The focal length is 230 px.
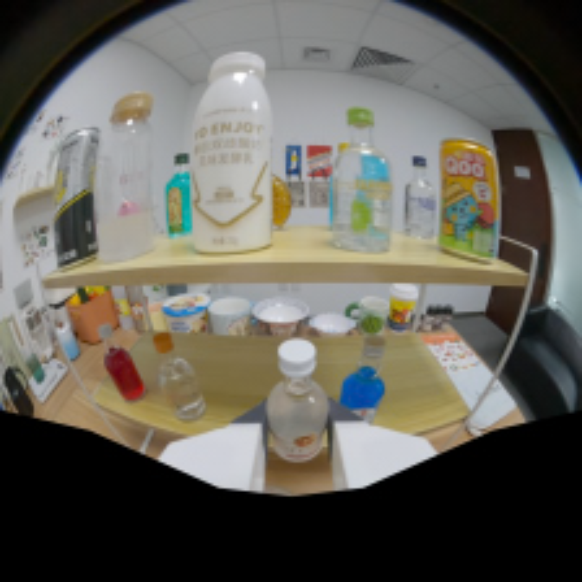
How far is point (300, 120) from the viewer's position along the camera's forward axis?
153.3 cm

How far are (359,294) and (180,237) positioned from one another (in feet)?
6.691

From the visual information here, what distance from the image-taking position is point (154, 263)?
11.5 cm

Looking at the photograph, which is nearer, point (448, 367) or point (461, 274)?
point (461, 274)

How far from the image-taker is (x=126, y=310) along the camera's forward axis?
607mm

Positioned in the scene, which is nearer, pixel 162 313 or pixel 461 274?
pixel 461 274

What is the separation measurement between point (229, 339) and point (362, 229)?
283 mm

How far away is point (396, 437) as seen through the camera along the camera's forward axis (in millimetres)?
73

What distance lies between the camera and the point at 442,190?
5.18 inches

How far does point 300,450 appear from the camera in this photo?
4.50 inches

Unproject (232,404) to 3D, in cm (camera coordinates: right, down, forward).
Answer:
(-6.4, 12.2, 22.2)

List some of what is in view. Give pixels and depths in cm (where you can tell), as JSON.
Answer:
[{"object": "dark can", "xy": [76, 198]}, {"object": "blue-topped bottle", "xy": [362, 388], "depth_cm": 17.0}, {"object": "tall white bottle", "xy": [232, 154], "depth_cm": 10.4}, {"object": "yellow can", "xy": [468, 198], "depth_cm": 10.9}, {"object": "lidded glass jar", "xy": [128, 183]}, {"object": "small red bottle", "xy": [126, 375], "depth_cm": 18.8}]

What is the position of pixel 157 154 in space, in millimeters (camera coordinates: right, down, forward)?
(-1012, -1045, 1242)

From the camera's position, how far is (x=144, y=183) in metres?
0.128

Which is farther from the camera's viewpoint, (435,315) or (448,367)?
(435,315)

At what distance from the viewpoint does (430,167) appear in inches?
63.69

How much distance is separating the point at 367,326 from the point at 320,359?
359 mm

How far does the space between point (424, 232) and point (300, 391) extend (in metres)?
0.213
